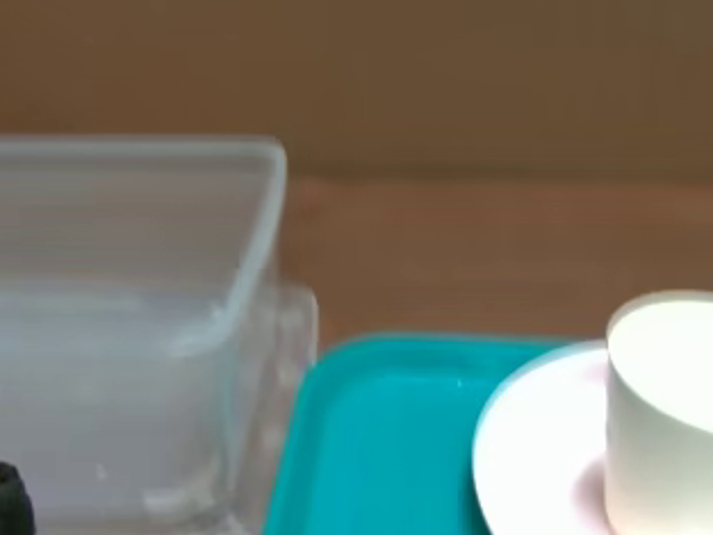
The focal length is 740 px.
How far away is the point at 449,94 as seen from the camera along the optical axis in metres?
0.584

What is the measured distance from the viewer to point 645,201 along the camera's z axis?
22.63 inches

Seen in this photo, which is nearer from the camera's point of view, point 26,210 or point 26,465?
point 26,465

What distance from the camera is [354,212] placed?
56.6cm

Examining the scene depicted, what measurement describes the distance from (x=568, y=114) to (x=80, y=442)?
448 mm

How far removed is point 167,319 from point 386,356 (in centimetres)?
13.6

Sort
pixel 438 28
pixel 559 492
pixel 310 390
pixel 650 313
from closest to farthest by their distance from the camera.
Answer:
1. pixel 650 313
2. pixel 559 492
3. pixel 310 390
4. pixel 438 28

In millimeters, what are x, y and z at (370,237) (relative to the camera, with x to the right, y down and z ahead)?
(10, -21, 533)

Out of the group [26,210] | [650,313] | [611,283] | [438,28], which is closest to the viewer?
[650,313]

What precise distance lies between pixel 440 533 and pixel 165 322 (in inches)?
8.31

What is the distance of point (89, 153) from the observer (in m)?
0.406

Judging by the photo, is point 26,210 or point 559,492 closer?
point 559,492

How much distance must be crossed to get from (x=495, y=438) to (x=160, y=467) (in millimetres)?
141

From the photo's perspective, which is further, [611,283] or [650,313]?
[611,283]

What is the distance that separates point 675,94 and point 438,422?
36.6cm

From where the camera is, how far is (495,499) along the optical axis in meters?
0.297

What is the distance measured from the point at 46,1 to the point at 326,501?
0.457 metres

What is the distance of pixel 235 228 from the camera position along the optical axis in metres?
0.425

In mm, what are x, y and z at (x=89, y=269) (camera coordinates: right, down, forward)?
(-157, 1, 444)

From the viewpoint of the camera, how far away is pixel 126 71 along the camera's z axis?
1.954 ft

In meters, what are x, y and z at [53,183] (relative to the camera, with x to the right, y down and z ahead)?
(-0.168, -0.047, 0.415)

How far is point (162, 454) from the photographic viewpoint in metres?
0.292

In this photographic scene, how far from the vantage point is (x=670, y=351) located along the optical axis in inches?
10.94
